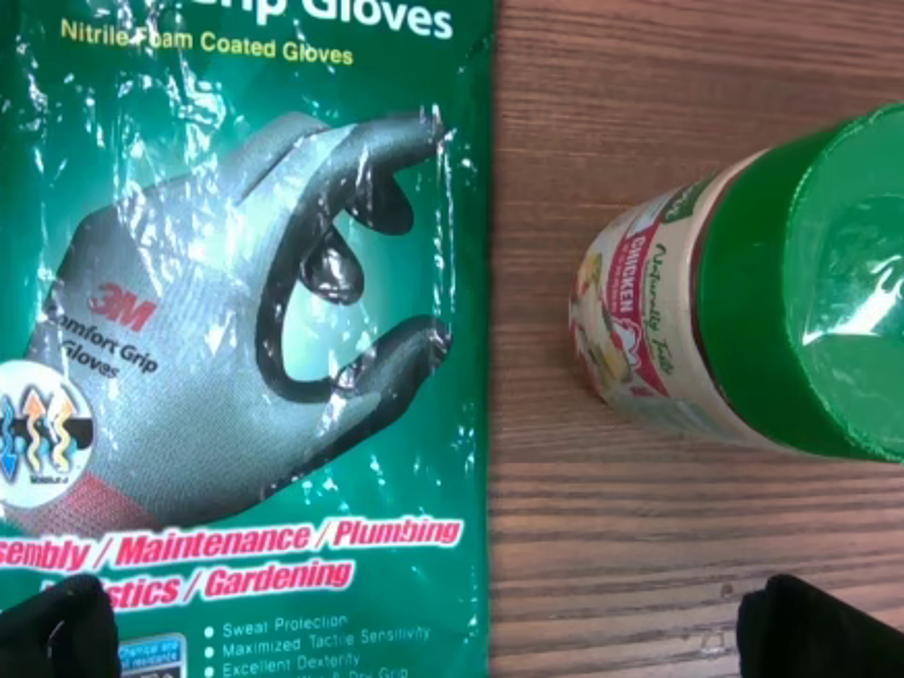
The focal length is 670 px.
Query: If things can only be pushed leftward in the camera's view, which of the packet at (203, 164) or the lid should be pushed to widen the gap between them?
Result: the packet
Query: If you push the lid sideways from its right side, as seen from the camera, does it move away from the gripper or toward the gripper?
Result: toward the gripper
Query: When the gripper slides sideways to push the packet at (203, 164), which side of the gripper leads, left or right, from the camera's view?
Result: left
